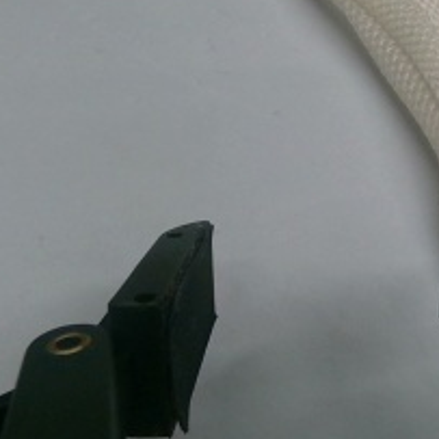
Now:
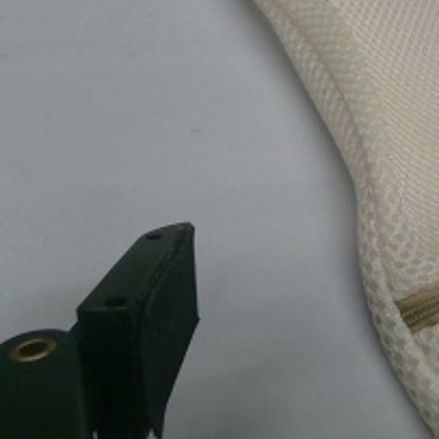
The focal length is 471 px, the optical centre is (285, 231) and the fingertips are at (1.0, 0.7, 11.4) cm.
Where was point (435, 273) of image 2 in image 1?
out of view
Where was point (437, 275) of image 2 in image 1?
out of view
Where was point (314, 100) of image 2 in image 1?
[392, 84]
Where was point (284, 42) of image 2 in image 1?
[359, 31]
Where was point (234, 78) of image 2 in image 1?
[311, 67]
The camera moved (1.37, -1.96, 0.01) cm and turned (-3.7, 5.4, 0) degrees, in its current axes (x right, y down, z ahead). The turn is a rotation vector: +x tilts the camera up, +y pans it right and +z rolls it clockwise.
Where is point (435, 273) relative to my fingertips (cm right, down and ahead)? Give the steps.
In image 1: out of view, so can't triangulate
Depth ≈ 14.7 cm
Right of the camera = (x − centre x) × depth ÷ focal length = (435 − 285) × 14.7 ÷ 471 = 4.7 cm
Down from the camera = (y − centre y) × depth ÷ focal length = (273 − 231) × 14.7 ÷ 471 = 1.3 cm
From the fingertips = (right, down, depth) − fingertips = (4.7, 1.3, 14.7) − (1.0, 0.7, 11.4) = (3.7, 0.6, 3.3) cm
Between the fingers? no
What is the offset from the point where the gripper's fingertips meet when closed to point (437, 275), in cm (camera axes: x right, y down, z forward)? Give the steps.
In image 1: out of view, so can't triangulate
Depth ≈ 14.7 cm
Right of the camera = (x − centre x) × depth ÷ focal length = (437 − 285) × 14.7 ÷ 471 = 4.7 cm
Down from the camera = (y − centre y) × depth ÷ focal length = (275 − 231) × 14.7 ÷ 471 = 1.4 cm
From the fingertips = (right, down, depth) − fingertips = (4.7, 1.4, 14.7) − (1.0, 0.7, 11.4) = (3.7, 0.7, 3.3) cm
Between the fingers? no
